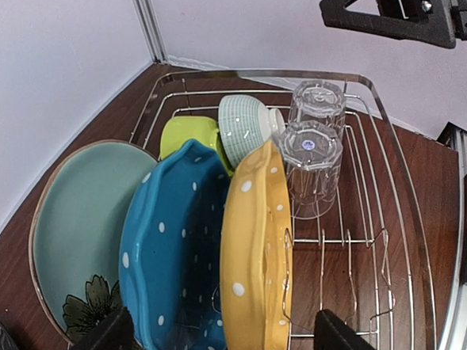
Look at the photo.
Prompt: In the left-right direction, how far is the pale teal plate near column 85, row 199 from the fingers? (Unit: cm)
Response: left: 11.0cm

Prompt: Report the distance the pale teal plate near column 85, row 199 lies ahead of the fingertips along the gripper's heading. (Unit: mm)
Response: 109mm

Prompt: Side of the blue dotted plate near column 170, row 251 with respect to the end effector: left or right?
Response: left

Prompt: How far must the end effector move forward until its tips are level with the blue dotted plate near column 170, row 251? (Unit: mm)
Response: 83mm

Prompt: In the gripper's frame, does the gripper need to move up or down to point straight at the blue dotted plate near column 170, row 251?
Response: down

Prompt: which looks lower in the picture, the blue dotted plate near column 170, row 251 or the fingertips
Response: the fingertips

